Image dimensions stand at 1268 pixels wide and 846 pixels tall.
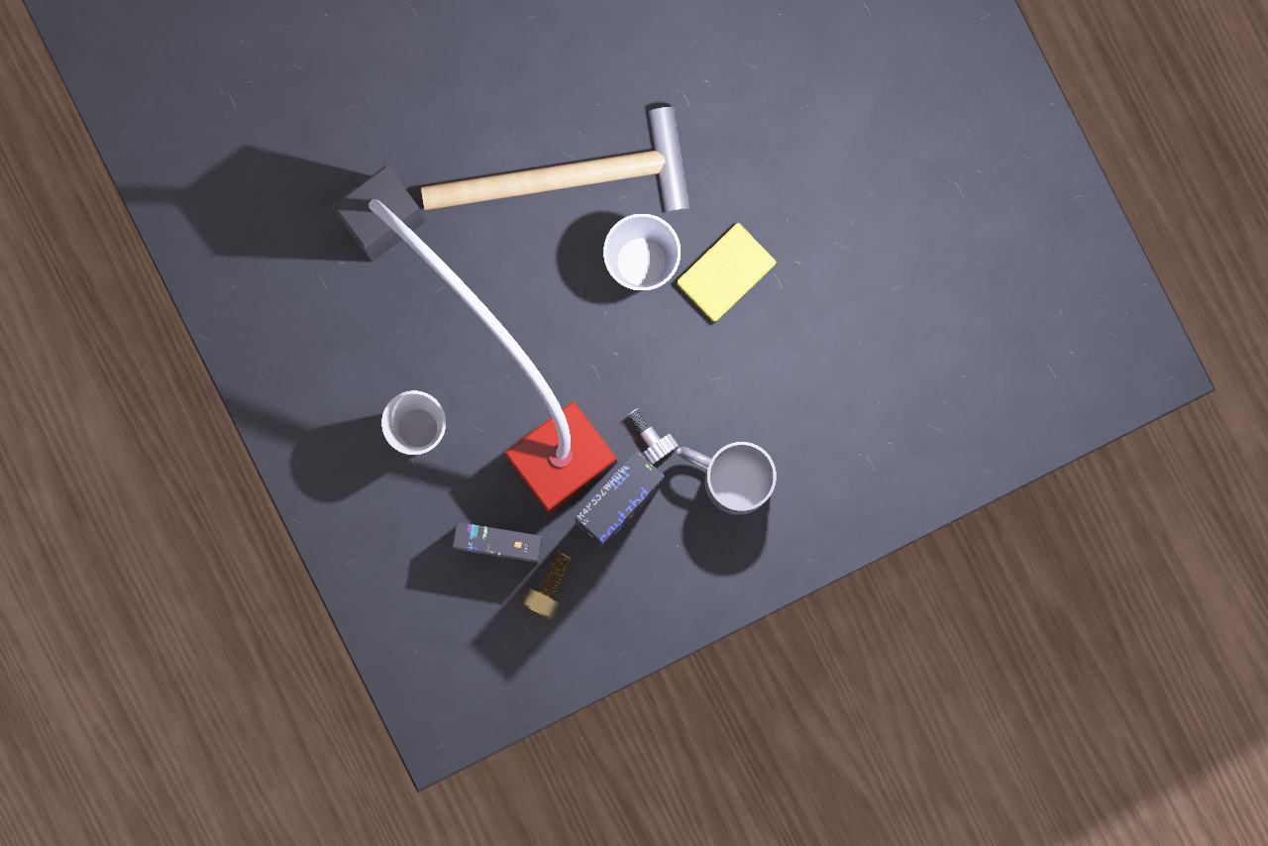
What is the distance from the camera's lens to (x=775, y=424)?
4.664 metres

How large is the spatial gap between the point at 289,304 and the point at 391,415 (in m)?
0.180

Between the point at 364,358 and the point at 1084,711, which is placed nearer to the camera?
the point at 364,358

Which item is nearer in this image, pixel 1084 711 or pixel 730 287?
pixel 730 287

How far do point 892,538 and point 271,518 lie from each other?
41.05 inches

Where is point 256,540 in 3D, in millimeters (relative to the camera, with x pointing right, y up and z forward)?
(-468, -145, 5408)

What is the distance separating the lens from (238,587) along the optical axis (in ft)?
17.730

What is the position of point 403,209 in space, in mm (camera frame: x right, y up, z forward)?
(-238, 221, 4522)

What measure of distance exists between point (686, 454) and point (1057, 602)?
0.981 meters

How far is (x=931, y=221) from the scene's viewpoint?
4678mm

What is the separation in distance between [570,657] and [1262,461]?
3.823 feet

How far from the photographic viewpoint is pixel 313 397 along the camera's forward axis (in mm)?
4663

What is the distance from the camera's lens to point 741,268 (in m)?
4.643

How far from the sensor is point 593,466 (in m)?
4.566

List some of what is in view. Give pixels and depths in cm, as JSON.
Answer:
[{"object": "hammer", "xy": [581, 173], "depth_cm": 465.3}]

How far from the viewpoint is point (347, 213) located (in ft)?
14.835

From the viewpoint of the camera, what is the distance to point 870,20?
469.0 centimetres
